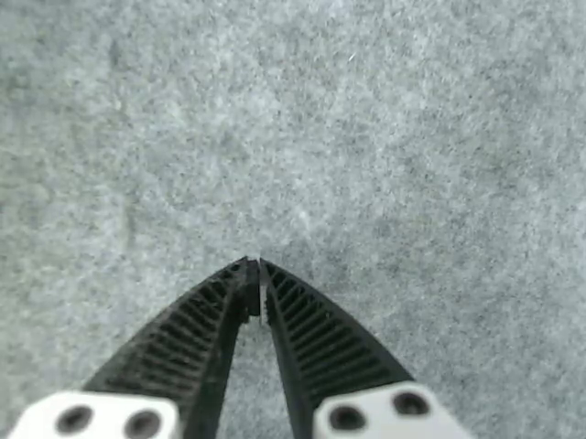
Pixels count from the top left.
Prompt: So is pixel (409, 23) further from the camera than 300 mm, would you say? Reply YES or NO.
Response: NO

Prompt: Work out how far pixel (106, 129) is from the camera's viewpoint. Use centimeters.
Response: 12.3

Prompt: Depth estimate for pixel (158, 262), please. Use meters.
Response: 0.128

